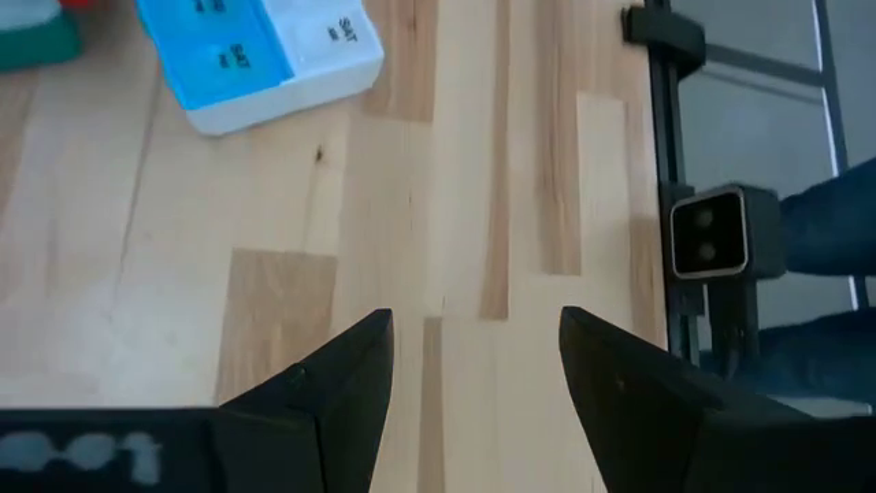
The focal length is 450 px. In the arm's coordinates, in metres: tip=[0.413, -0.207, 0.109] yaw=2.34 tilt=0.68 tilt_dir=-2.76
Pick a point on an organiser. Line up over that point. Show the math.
Organiser: pixel (260, 62)
Spot straight below the gripper: (396, 349)
Offset right in the image ≈ -0.068 m
Offset up in the image ≈ 0.113 m
Image right, in the arm's axes = (cos(yaw), sin(yaw)) = (cos(2.34), sin(2.34)) = (-0.696, 0.718)
Image up, in the arm's axes = (-sin(yaw), cos(yaw)) = (-0.718, -0.696)
Move = offset right * image right + offset up * image up = -0.068 * (-0.696, 0.718) + 0.113 * (-0.718, -0.696) = (-0.034, -0.127) m
Goal = tip + move = (0.413, -0.207) + (-0.034, -0.127) = (0.379, -0.334) m
Length of the move = sqrt((-0.034)^2 + (-0.127)^2) = 0.131 m
Lined up before moving (within 0.02 m)? 0.131 >= 0.02, so no
